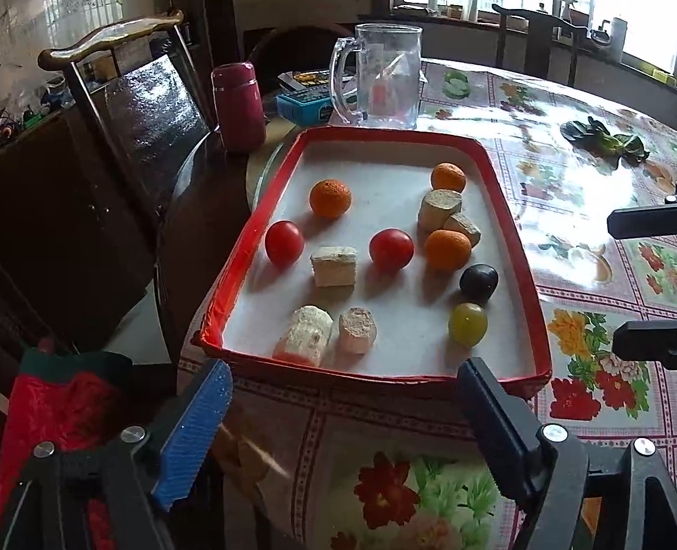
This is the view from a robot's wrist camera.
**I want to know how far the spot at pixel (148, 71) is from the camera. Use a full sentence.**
The z-distance from the camera to the spot at pixel (148, 71) is 51.1 centimeters.

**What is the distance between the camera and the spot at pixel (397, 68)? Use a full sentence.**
In camera coordinates, the spot at pixel (397, 68) has a depth of 35.2 centimeters.

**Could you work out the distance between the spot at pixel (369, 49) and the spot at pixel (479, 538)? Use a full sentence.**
The 3D distance between the spot at pixel (369, 49) and the spot at pixel (479, 538) comes to 44.3 centimeters.

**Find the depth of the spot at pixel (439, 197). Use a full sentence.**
The spot at pixel (439, 197) sits 27.8 centimeters from the camera.

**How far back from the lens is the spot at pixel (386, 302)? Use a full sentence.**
From the viewpoint of this photo, the spot at pixel (386, 302) is 23.7 centimeters away.

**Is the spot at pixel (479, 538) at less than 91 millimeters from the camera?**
no

